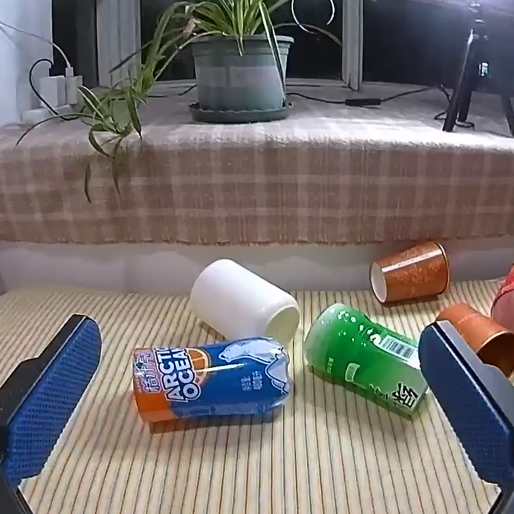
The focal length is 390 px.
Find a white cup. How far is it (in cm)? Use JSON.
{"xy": [231, 298], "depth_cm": 36.1}
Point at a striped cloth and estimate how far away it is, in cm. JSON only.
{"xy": [361, 500], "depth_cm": 21.5}
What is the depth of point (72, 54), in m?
0.96
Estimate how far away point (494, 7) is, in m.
1.00
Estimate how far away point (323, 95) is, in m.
1.05
